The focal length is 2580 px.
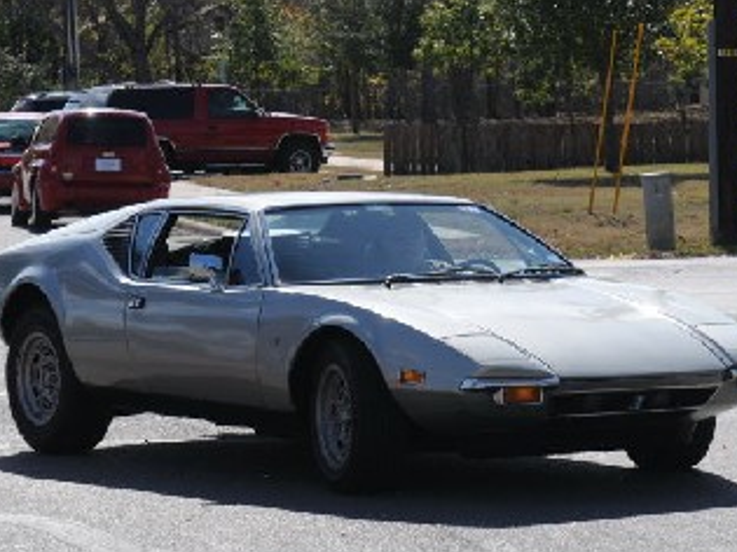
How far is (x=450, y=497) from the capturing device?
36.8 ft

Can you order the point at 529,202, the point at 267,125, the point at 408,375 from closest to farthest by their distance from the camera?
the point at 408,375, the point at 529,202, the point at 267,125

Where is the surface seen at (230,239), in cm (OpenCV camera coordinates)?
(-65, -17, 1225)

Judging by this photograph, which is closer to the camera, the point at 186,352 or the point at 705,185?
the point at 186,352

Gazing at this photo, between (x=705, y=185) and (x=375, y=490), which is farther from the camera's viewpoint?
(x=705, y=185)

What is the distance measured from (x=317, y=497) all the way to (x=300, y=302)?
863mm

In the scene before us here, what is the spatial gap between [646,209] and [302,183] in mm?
17119

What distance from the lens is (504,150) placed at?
54222 mm

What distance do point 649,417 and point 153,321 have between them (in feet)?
8.69

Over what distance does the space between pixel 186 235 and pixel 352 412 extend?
2.10 meters

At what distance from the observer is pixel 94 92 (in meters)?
47.4

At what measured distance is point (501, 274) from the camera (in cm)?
1183

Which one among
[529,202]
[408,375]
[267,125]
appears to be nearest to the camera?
[408,375]

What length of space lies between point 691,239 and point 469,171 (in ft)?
75.6

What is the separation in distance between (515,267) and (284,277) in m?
1.10

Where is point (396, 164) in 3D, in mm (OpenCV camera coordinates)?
(570, -2256, 52366)

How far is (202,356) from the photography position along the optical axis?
11974 millimetres

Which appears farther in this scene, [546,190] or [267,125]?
[267,125]

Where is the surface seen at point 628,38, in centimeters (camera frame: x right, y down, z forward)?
(517, -473, 5126)

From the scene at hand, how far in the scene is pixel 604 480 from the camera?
38.3 feet

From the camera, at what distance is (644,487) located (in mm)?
11379

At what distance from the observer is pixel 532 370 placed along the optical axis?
34.7 ft

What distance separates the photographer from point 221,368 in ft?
38.9
